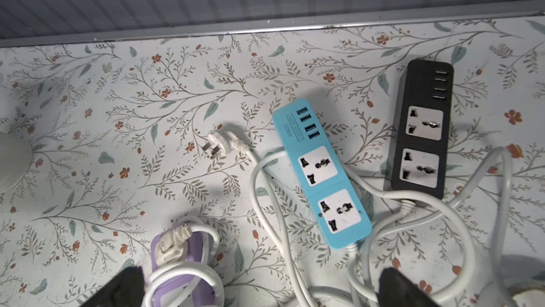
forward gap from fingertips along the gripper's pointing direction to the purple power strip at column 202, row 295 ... 9 centimetres
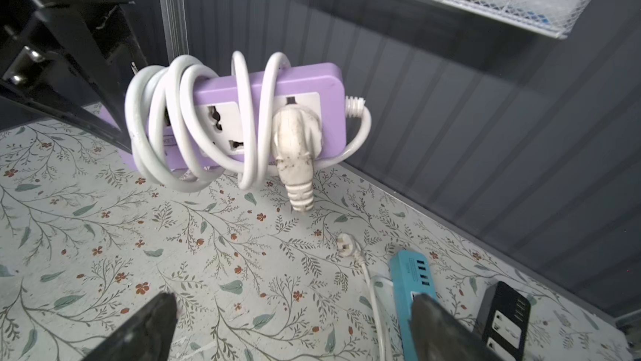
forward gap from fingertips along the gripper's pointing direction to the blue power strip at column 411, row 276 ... 21 centimetres
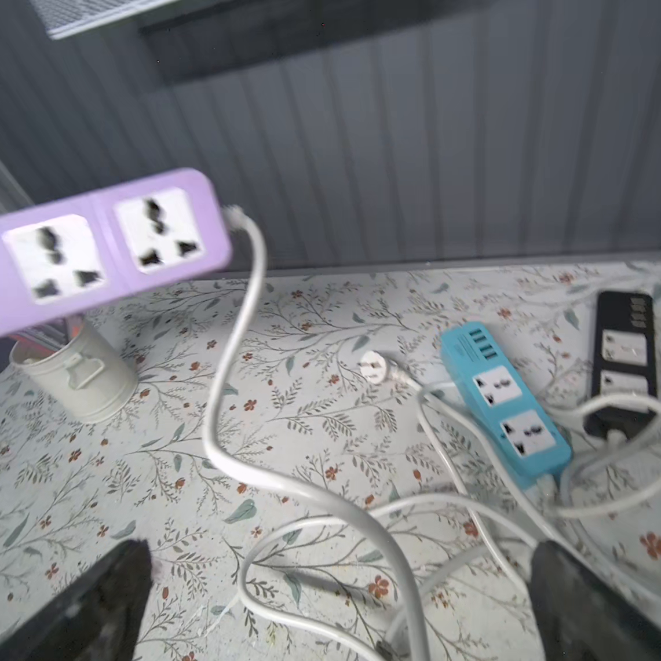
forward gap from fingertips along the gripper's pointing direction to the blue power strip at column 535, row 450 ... 19 centimetres
